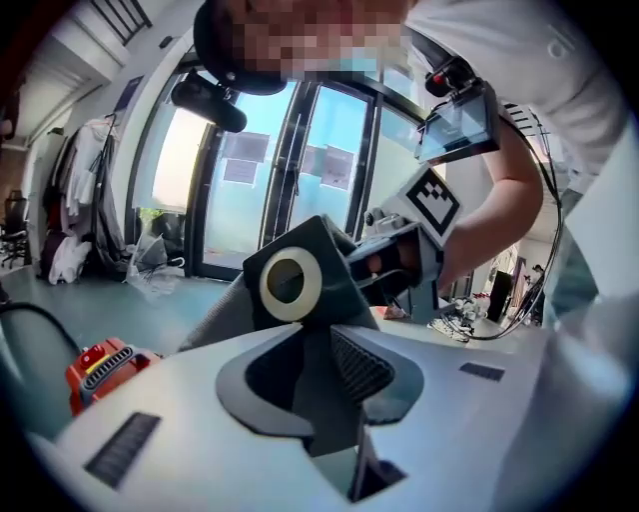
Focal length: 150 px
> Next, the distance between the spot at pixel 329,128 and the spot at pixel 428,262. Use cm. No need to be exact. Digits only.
169
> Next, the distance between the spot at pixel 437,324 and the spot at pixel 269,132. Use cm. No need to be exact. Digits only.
255
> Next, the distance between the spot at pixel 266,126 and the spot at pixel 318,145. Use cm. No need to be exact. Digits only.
53
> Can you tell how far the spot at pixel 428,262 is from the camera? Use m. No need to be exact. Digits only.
0.12
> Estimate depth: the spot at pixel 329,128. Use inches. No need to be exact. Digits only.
49
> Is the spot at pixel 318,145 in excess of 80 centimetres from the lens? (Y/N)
Y
